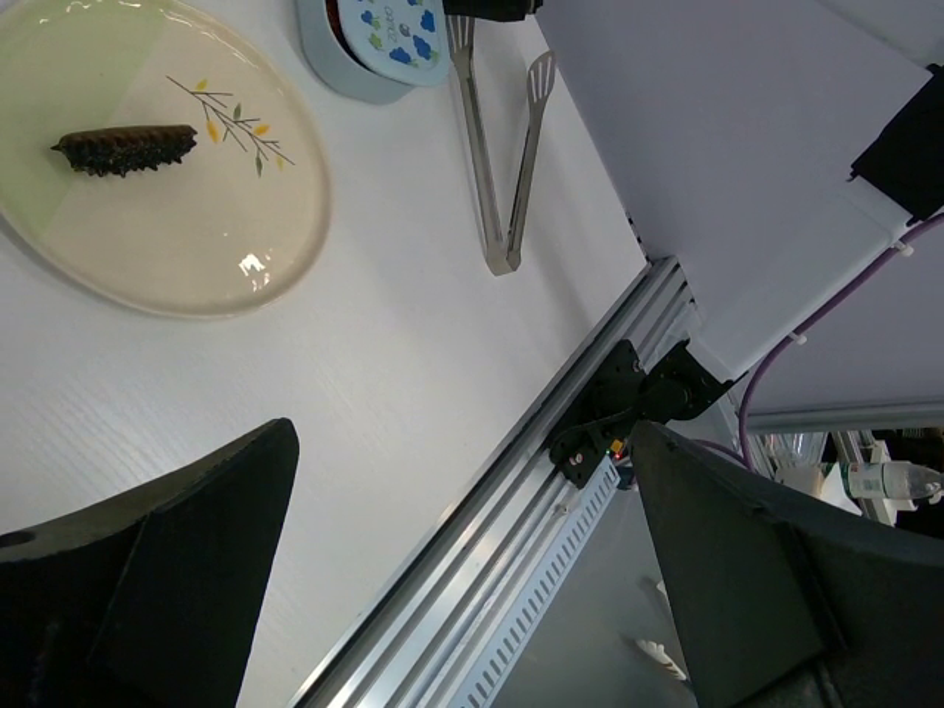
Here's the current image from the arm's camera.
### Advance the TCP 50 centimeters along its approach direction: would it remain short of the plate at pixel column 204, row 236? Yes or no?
No.

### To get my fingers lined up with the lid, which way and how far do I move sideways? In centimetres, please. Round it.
Left: 6 centimeters.

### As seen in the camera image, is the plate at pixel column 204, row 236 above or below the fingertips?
Above.

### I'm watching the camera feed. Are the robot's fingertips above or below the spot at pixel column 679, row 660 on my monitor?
Above.

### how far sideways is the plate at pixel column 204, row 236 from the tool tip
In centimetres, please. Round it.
Left: 17 centimeters.

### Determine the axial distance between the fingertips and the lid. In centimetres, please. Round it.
40 centimeters.

